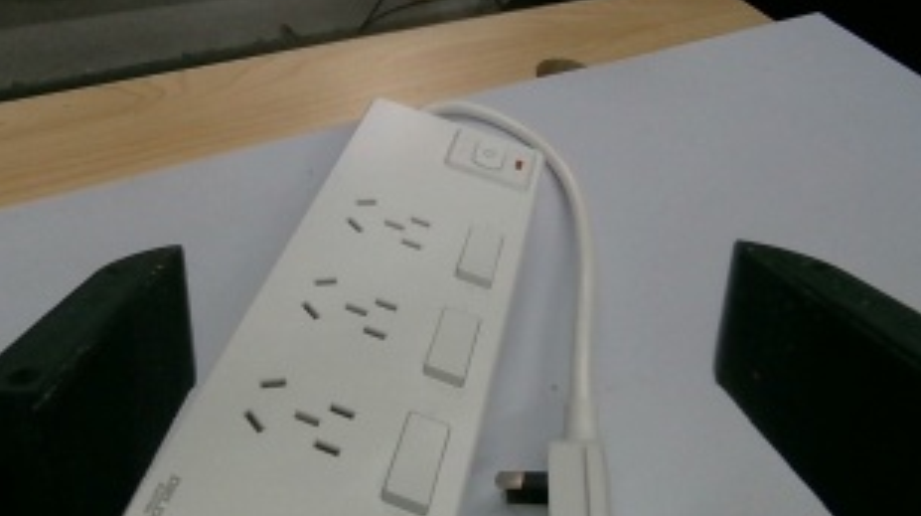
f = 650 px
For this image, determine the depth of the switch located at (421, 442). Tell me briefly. Around 19.6 centimeters.
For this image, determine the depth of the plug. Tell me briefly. Around 18.7 centimeters.
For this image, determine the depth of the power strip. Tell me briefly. Around 18.1 centimeters.
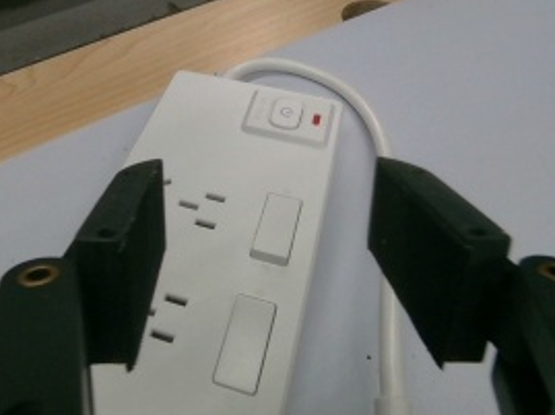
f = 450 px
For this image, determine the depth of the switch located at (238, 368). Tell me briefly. Around 13.8 centimeters.
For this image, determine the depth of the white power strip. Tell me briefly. Around 19.9 centimeters.
